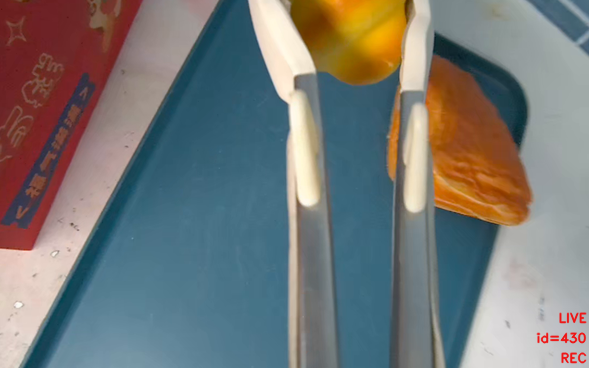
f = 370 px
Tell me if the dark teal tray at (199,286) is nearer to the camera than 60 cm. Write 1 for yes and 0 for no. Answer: 1
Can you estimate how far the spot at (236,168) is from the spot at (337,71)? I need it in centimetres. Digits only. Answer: 15.9
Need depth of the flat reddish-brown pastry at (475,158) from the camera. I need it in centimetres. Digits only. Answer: 24.6
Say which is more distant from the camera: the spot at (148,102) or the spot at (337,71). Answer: spot at (148,102)
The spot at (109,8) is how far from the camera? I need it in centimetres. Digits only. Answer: 28.0
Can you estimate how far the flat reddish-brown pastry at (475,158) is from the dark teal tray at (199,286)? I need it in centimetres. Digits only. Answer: 21.4
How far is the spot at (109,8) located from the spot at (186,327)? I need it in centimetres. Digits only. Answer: 20.8
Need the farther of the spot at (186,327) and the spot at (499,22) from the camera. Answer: spot at (499,22)
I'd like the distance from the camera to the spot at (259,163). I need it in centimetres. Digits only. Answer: 29.0
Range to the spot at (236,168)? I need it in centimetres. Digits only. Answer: 29.0
